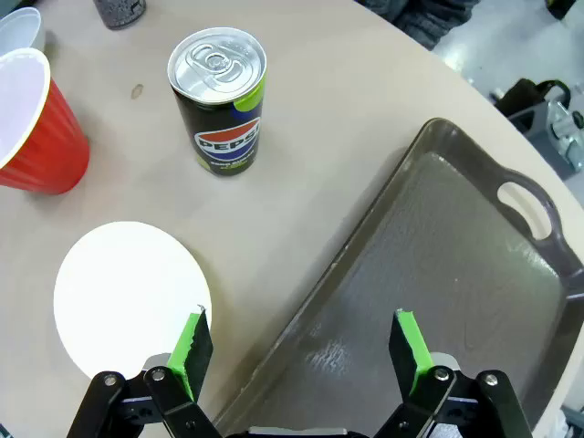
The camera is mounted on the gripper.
I'd like to know the distance between the Pepsi can seen at (221, 101) and the spot at (77, 181). Report lengths in centimeters. Leave out the unit.
=> 17.6
Which is the far one, the spot at (99, 115) or the Pepsi can seen at (221, 101)?
=> spot at (99, 115)
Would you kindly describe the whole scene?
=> A light-coloured table with a curved edge is seen from above, with a dark can, a red cup with a white inside and a round white item on its left side. A big greyish-brown tray with a cut-out handle lies on the right. Two black gripper fingers with bright green strips reach in from the bottom, and the floor is partly visible at the top right.
How far off is the spot at (63, 228) from whoever took this picture (centimeters)? Leave out the unit.
=> 23.3
What is the true 3D distance from the spot at (63, 228) to the spot at (504, 177) (centimeters)? Leave out the unit.
=> 39.3
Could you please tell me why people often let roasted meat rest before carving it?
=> Resting helps the meat keep more of its juices when it is cut.
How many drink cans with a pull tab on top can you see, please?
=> Just one can.
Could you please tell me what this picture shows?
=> It shows a robot gripper above a light-coloured table holding a Pepsi can, a white round object, a red cup and a large greyish-brown tray.
